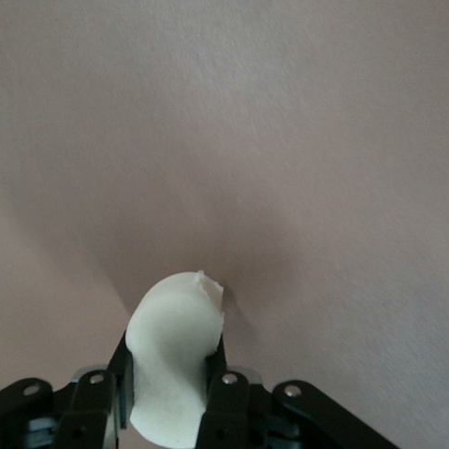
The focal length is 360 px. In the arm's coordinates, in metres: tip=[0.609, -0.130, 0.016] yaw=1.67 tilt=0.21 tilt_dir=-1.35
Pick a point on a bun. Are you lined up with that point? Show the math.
Bun: pixel (174, 360)
Where the gripper would land: (171, 365)
Gap right in the picture ≈ 0.010 m
Gap up in the picture ≈ 0.017 m
Picture right, in the arm's axes = (cos(yaw), sin(yaw)) = (cos(1.67), sin(1.67)) = (-0.099, 0.995)
Picture up, in the arm's axes = (-sin(yaw), cos(yaw)) = (-0.995, -0.099)
Move = gap right × picture right + gap up × picture up = 0.010 × (-0.099, 0.995) + 0.017 × (-0.995, -0.099) = (-0.018, 0.008) m
Goal = tip + move = (0.609, -0.130) + (-0.018, 0.008) = (0.591, -0.122) m
Length of the move = √((-0.018)² + 0.008²) = 0.01970 m
Lined up (within 0.02 m)? 0.01970 < 0.02, so yes
